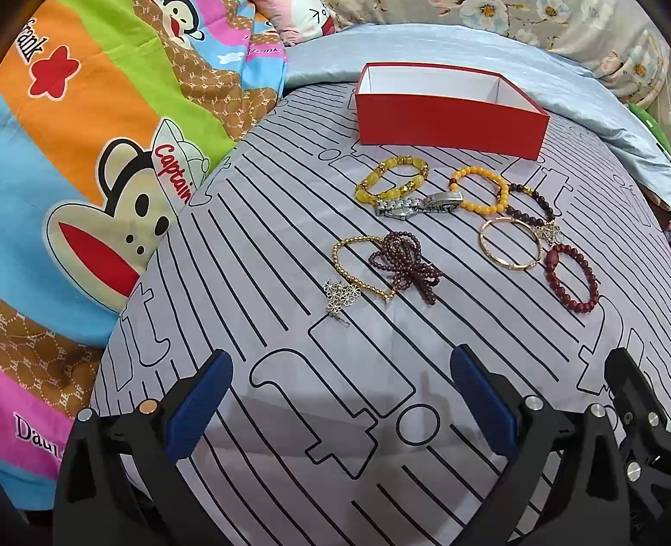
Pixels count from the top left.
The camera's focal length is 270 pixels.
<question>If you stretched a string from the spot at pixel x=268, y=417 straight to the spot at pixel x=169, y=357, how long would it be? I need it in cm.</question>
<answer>approx. 9.8 centimetres</answer>
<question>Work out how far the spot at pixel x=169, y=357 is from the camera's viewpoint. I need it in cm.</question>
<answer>approx. 17.5 centimetres</answer>
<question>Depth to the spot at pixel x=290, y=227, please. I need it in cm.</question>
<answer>approx. 23.1 centimetres</answer>
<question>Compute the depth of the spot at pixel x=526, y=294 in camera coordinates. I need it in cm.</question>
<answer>approx. 16.3 centimetres</answer>
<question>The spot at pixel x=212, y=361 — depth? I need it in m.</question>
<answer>approx. 0.096 metres</answer>
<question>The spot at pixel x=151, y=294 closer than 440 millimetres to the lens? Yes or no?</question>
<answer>yes</answer>
